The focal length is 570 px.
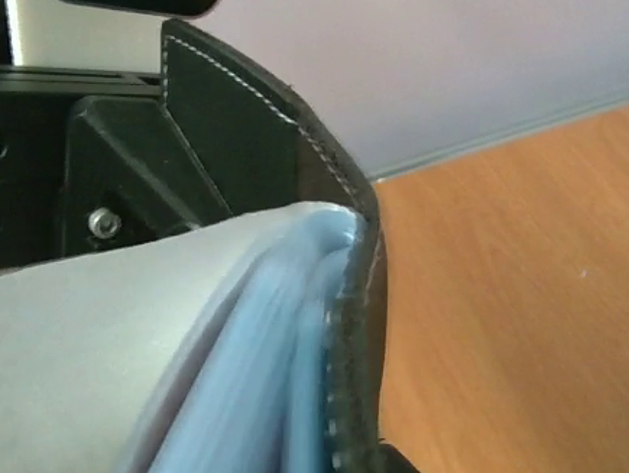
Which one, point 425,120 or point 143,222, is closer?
point 143,222

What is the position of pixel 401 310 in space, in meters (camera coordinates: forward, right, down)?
(0.515, 0.077, 0.067)

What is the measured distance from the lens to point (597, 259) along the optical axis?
1.705ft

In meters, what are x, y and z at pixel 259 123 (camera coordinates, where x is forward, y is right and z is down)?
(0.100, -0.010, -0.020)

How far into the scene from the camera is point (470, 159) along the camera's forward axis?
0.646 metres

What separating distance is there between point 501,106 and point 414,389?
0.413 metres

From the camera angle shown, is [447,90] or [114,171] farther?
[447,90]

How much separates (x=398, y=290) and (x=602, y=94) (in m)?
0.417

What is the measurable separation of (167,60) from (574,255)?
1.594ft

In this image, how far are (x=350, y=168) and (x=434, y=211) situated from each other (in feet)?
1.735

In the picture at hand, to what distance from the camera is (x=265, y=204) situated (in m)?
0.103

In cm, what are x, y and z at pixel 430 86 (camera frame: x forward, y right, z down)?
(67.9, 13.2, -17.3)

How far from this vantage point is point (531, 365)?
45.5 centimetres

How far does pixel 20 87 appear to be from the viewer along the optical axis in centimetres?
11.6

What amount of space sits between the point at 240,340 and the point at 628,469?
0.416 metres

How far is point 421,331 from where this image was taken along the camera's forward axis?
0.495 meters

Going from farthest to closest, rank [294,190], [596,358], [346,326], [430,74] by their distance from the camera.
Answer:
[430,74], [596,358], [294,190], [346,326]

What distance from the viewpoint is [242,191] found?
10.8 centimetres

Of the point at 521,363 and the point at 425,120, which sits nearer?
the point at 521,363

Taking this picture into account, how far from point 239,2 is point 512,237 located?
348mm

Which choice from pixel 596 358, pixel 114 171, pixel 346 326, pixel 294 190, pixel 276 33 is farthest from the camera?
pixel 276 33

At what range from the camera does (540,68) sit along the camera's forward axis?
702mm

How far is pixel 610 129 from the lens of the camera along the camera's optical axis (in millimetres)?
643
